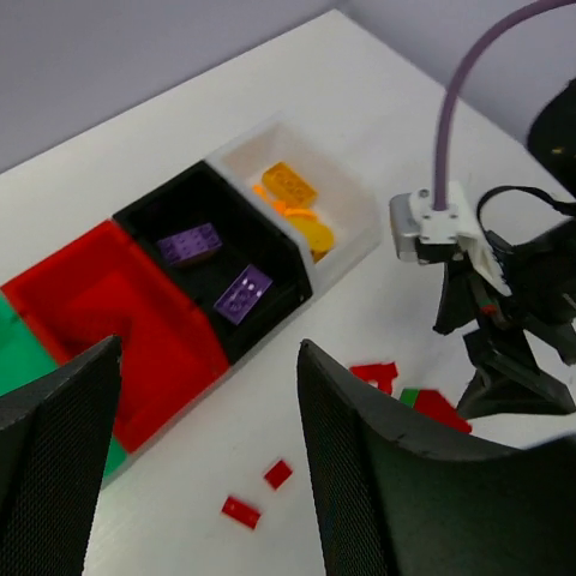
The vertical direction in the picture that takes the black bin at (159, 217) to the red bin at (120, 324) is down.
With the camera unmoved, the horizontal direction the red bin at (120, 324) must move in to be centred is right.
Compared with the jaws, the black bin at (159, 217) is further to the left in the image.
